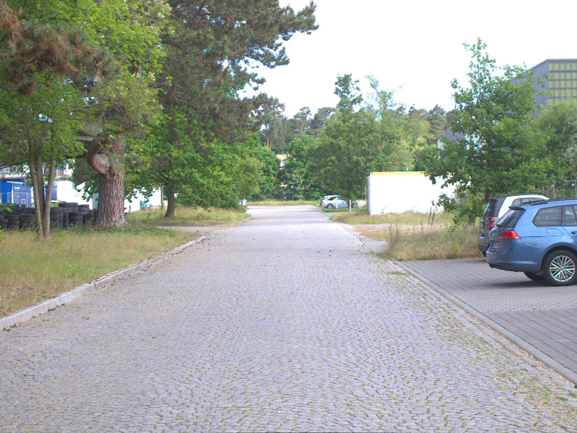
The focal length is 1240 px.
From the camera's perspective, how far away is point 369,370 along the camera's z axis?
36.7 feet

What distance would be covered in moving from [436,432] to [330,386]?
2.05 m

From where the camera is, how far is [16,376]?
36.0 ft

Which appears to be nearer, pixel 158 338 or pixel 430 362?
pixel 430 362

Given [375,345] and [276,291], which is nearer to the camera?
[375,345]

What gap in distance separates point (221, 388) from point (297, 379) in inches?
29.2

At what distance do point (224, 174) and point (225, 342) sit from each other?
60204 millimetres

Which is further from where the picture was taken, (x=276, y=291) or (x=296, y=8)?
(x=296, y=8)

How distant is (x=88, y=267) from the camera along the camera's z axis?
23.4m

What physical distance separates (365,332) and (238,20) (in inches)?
910

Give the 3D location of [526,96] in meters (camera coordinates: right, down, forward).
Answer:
(6.21, -3.10, 32.19)

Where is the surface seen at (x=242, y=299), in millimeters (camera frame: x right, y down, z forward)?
(-709, 1266, 19003)

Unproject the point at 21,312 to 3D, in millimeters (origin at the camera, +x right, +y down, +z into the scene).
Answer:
(-3543, 1263, 16457)

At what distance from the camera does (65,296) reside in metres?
19.2

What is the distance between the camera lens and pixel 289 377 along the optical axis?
10746mm

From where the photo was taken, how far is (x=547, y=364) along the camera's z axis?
40.6 feet

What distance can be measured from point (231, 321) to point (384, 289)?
6.38 metres

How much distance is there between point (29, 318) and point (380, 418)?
28.1 feet

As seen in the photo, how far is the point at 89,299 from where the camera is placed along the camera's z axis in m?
20.5

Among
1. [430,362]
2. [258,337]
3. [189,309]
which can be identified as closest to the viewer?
[430,362]

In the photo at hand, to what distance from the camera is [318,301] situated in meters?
18.4

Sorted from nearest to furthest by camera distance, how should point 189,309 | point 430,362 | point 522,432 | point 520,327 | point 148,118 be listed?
point 522,432 < point 430,362 < point 520,327 < point 189,309 < point 148,118

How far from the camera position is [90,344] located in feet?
44.8
